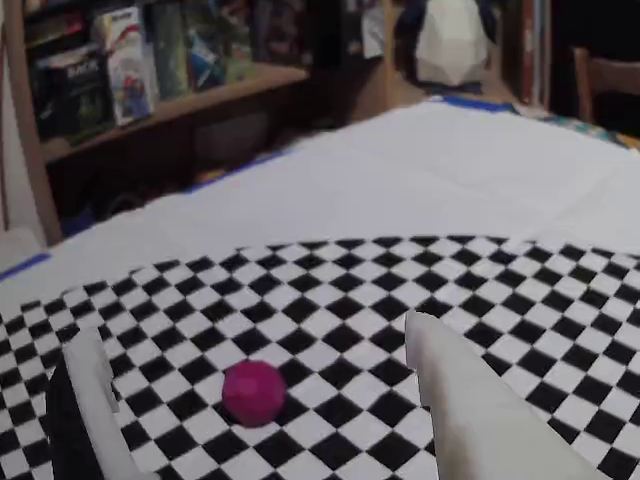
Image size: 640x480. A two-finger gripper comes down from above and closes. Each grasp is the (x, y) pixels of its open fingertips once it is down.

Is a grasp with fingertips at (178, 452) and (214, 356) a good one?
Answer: No

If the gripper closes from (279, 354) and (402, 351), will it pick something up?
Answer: No

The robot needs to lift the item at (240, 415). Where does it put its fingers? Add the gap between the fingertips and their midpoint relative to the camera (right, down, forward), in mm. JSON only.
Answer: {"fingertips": [[209, 416], [308, 394]], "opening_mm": 55, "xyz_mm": [-53, 89, 272]}

